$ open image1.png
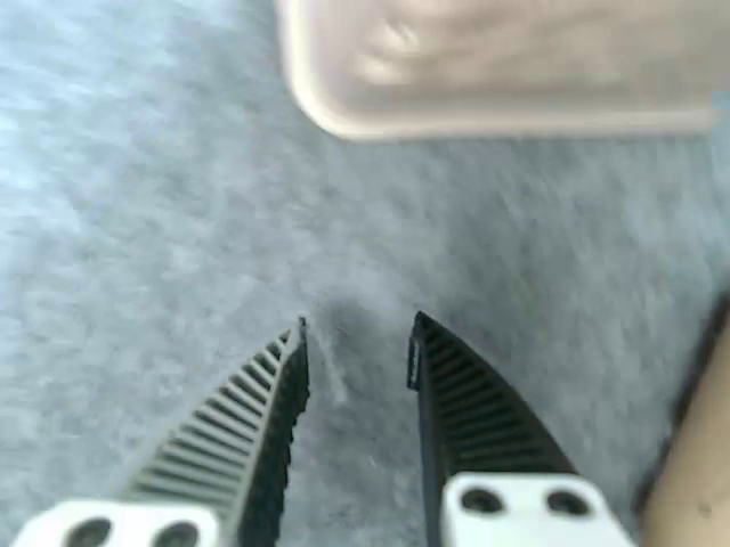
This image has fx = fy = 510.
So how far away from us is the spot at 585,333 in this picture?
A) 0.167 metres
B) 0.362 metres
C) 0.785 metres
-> A) 0.167 metres
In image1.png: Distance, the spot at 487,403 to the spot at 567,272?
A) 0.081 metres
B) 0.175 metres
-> A) 0.081 metres
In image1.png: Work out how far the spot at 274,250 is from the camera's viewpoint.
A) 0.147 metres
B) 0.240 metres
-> A) 0.147 metres
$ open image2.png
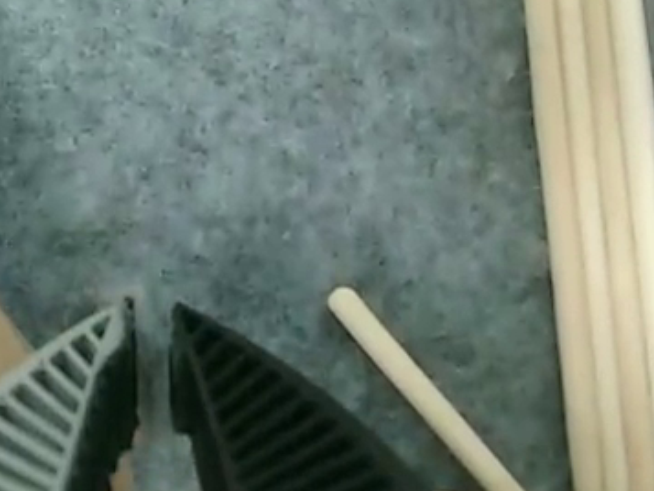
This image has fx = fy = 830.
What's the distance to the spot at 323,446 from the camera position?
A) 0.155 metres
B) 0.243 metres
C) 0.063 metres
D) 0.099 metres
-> D) 0.099 metres
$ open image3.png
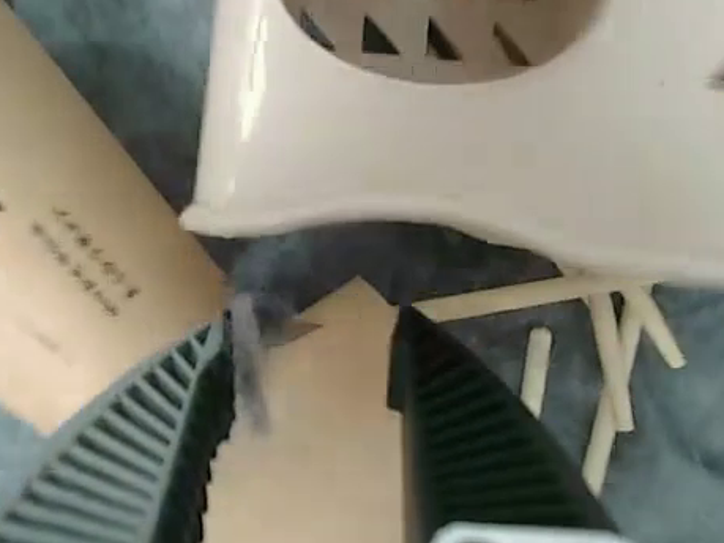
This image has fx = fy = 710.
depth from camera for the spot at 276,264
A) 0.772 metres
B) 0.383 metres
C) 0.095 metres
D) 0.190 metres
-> D) 0.190 metres
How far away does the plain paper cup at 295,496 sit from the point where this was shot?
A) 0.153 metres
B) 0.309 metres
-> A) 0.153 metres
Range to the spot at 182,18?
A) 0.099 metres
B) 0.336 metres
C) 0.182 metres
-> C) 0.182 metres
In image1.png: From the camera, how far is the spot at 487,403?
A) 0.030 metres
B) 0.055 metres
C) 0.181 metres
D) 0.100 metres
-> D) 0.100 metres
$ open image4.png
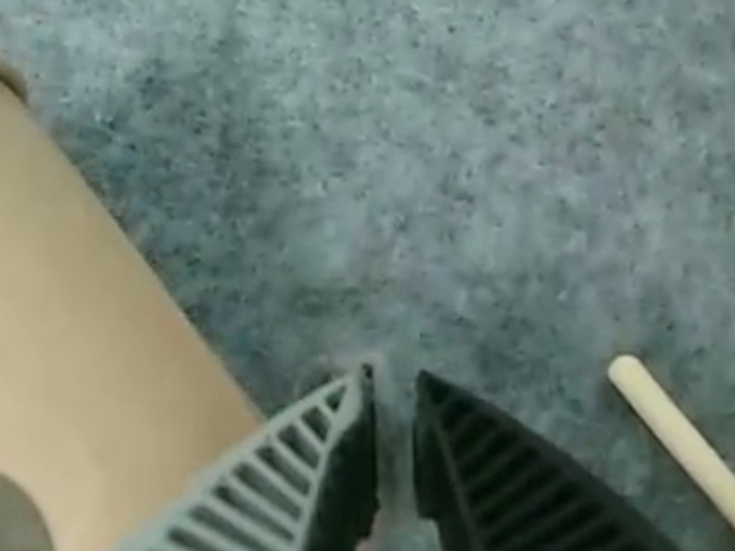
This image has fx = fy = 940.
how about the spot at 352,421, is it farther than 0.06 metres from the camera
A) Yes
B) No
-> A) Yes
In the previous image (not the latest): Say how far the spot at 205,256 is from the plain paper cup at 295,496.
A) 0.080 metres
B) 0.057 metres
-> B) 0.057 metres
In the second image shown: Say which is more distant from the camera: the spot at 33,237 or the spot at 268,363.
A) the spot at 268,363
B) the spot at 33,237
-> B) the spot at 33,237
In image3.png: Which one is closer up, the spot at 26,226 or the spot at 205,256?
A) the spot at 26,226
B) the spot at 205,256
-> A) the spot at 26,226
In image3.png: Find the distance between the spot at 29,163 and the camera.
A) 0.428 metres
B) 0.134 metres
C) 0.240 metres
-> B) 0.134 metres
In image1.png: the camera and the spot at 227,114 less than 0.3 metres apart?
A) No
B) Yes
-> B) Yes
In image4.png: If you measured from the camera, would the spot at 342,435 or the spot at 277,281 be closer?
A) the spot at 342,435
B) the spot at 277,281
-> A) the spot at 342,435
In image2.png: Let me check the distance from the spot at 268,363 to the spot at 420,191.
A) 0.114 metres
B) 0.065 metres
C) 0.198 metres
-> B) 0.065 metres
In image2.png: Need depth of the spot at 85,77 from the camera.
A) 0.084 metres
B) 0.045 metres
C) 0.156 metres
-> C) 0.156 metres
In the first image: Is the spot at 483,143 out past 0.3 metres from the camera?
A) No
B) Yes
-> A) No
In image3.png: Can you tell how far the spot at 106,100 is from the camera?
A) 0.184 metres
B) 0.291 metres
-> A) 0.184 metres
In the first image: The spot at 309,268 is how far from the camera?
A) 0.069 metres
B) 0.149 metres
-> B) 0.149 metres
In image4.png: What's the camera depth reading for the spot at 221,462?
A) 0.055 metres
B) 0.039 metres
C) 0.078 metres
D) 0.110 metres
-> D) 0.110 metres
